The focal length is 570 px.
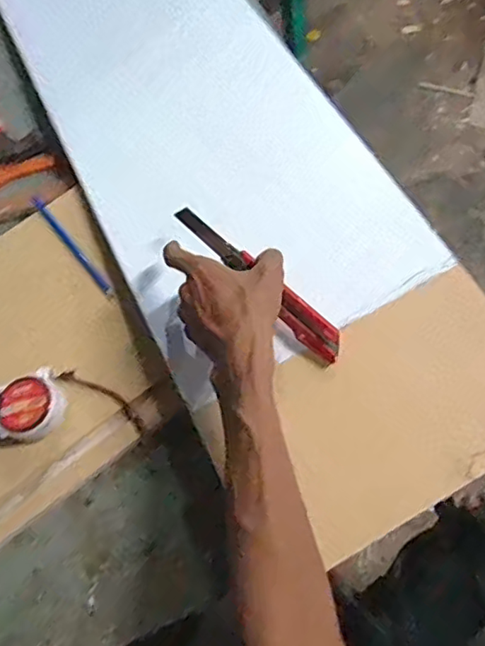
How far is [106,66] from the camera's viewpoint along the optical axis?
2.435ft

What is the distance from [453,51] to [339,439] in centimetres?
150.5

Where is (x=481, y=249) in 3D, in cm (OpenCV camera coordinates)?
(59.7, -18.5, 137.5)

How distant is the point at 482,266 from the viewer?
53.83 inches

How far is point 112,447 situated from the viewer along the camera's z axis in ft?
1.959

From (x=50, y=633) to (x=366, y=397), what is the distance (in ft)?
1.224

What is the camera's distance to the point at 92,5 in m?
0.768

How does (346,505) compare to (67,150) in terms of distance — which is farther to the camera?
(67,150)

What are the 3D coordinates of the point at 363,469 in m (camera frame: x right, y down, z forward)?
(0.108, 0.129, 0.504)

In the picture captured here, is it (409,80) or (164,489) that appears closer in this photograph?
(164,489)

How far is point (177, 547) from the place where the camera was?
577mm

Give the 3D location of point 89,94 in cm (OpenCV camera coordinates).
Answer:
(-19.4, -29.1, 72.2)

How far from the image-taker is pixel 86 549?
588mm

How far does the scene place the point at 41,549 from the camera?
59.0 cm

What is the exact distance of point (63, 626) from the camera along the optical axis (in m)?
0.571

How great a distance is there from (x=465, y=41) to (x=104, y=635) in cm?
169.2

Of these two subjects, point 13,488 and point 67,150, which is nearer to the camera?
point 13,488

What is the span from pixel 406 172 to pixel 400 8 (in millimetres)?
534

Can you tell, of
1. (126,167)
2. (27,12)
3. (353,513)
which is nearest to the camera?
(353,513)

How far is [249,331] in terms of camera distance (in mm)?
456

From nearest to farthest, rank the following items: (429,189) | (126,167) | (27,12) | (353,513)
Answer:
(353,513)
(126,167)
(27,12)
(429,189)

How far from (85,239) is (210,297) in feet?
0.824

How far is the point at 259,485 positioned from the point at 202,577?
0.217m
